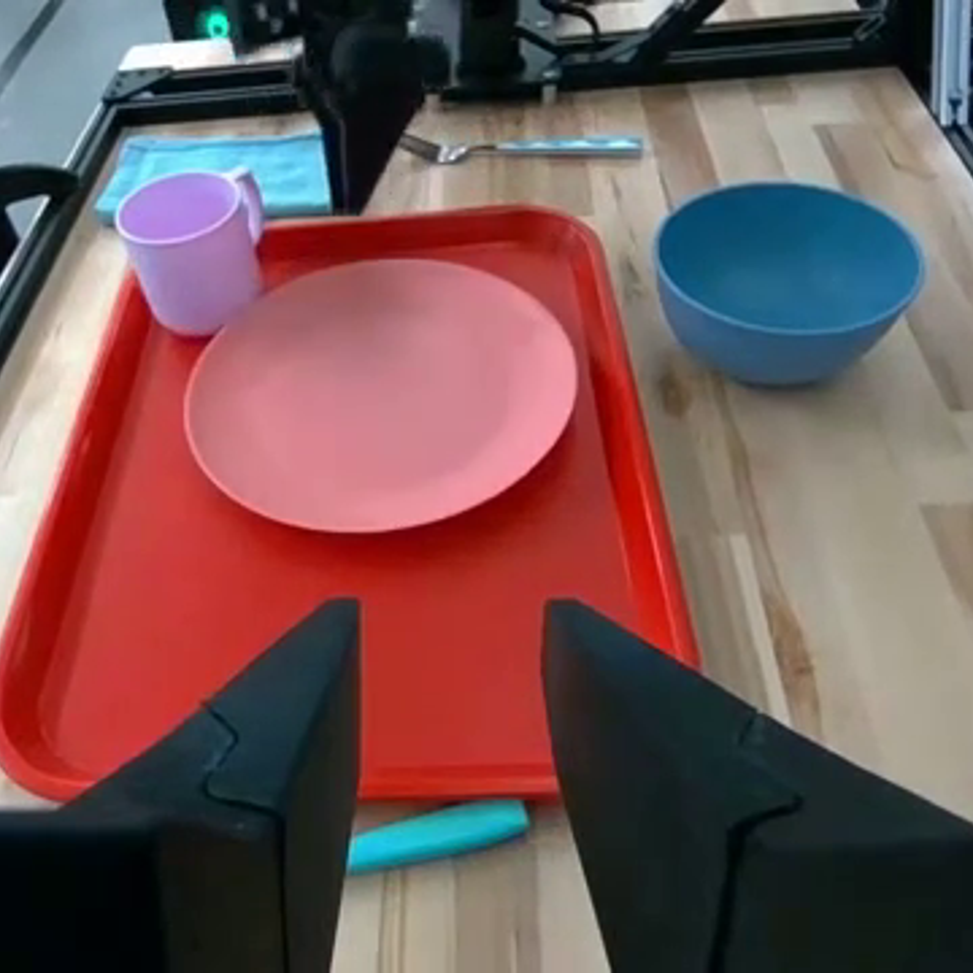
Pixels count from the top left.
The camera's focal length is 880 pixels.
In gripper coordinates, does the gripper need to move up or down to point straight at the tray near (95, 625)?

Down

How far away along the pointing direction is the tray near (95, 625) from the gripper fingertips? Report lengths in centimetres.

About 33.2 centimeters

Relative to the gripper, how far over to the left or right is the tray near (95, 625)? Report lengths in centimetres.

Left: 17.0 centimeters

